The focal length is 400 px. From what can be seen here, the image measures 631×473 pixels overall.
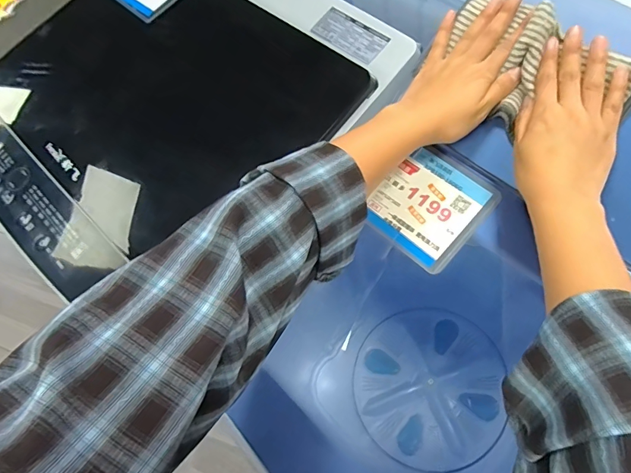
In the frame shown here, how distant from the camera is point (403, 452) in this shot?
2.826 ft

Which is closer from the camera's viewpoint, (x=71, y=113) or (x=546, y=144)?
(x=546, y=144)

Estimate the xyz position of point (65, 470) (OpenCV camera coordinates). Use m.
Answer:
(-0.106, 0.100, 0.184)

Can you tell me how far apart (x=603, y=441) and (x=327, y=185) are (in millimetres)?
220

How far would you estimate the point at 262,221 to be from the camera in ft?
0.900

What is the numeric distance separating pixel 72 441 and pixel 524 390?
24.5 centimetres

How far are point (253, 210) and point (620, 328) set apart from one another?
0.233 metres

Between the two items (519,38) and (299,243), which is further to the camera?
(519,38)

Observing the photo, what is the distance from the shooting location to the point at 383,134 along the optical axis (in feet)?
1.113

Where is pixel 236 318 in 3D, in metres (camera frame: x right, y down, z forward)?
(-0.045, 0.048, 0.241)

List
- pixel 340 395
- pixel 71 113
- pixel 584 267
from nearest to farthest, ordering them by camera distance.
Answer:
pixel 584 267
pixel 71 113
pixel 340 395

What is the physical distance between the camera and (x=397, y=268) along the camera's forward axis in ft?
3.287

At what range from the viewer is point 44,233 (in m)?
0.529

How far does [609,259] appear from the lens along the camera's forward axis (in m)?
0.268

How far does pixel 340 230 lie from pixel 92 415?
0.186 meters

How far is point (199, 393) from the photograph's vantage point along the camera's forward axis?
8.65 inches

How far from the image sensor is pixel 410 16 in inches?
28.49

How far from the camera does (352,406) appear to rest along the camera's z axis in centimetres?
90.9

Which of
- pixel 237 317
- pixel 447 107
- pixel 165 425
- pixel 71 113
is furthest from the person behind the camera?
pixel 71 113

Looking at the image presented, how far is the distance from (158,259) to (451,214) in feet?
0.896

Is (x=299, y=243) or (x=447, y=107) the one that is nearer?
(x=299, y=243)

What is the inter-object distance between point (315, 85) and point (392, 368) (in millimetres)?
670

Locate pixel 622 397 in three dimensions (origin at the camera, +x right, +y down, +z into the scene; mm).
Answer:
(158, 83, 196)
